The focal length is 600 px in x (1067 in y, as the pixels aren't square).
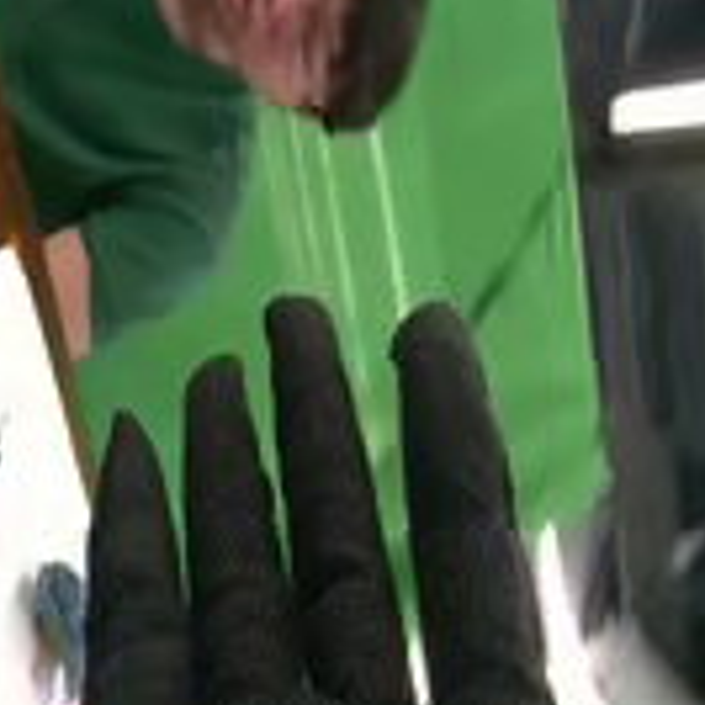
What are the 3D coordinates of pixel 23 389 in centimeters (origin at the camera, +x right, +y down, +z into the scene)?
(-21.7, 1.3, 37.7)

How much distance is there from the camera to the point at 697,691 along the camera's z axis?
2505mm

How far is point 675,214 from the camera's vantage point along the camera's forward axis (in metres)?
2.442

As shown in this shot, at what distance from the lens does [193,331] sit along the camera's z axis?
4.676ft

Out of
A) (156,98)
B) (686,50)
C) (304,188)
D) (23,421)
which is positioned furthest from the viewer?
(686,50)

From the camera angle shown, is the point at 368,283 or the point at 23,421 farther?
the point at 368,283

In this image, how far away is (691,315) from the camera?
2.415 m

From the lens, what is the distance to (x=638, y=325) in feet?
8.845

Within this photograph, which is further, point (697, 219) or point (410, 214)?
point (697, 219)

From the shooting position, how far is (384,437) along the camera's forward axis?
5.061 feet

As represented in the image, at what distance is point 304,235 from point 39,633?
3.903ft

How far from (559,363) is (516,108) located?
15.50 inches

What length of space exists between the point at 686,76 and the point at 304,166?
160.9 cm

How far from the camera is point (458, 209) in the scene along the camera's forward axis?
156.5 cm

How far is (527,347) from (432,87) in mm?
457

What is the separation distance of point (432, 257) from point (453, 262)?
0.187 ft

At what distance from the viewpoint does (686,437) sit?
8.272 ft

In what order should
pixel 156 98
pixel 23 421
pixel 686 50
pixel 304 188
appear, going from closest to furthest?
pixel 23 421, pixel 156 98, pixel 304 188, pixel 686 50

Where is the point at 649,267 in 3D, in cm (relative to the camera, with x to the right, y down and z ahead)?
(121.2, -18.9, 260.0)

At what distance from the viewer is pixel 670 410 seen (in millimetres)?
2579

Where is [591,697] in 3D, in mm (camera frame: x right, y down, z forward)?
(1038, 852, 2654)

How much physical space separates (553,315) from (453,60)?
0.460 m

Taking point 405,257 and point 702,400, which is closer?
point 405,257
